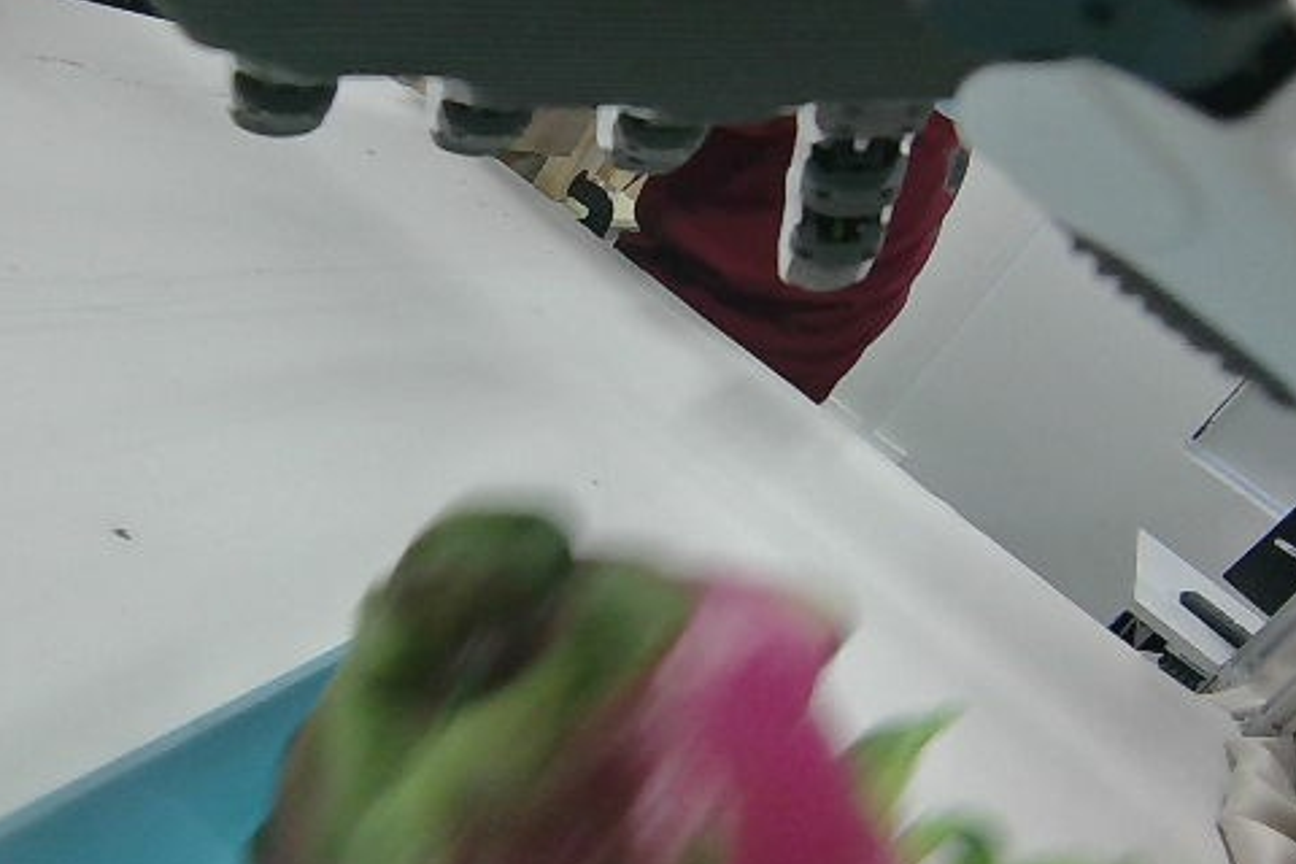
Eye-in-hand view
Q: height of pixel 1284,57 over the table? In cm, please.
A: Roughly 30 cm.
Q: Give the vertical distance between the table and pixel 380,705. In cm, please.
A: Roughly 18 cm.
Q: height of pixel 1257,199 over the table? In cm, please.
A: Roughly 30 cm.
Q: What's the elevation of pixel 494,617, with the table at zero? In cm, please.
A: Roughly 20 cm.
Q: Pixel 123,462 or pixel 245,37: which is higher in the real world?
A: Pixel 245,37.
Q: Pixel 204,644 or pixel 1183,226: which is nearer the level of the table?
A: Pixel 204,644.
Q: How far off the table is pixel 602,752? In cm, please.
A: Roughly 20 cm.
